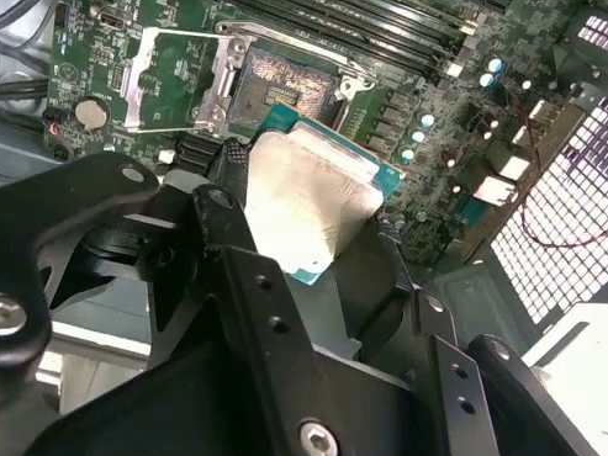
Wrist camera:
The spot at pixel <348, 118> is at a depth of 32.2 cm.
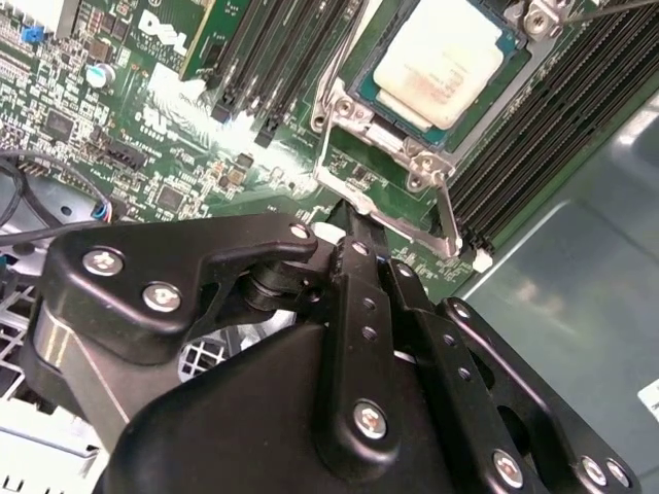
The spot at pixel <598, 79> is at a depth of 17.6 cm.
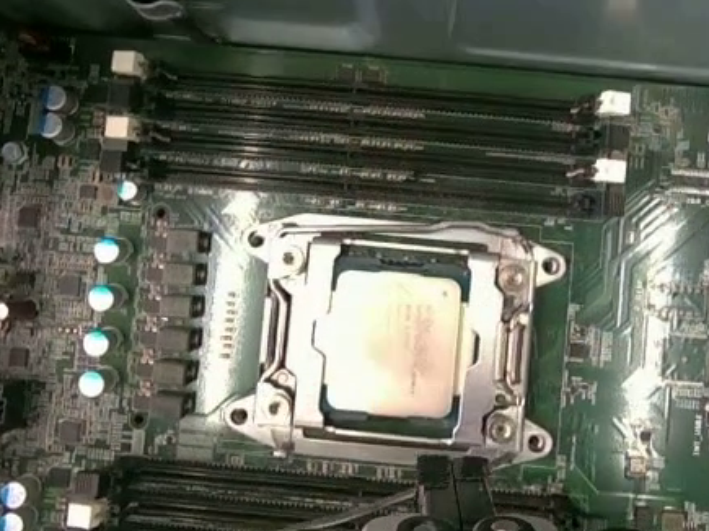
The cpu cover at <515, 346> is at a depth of 19.6 cm.
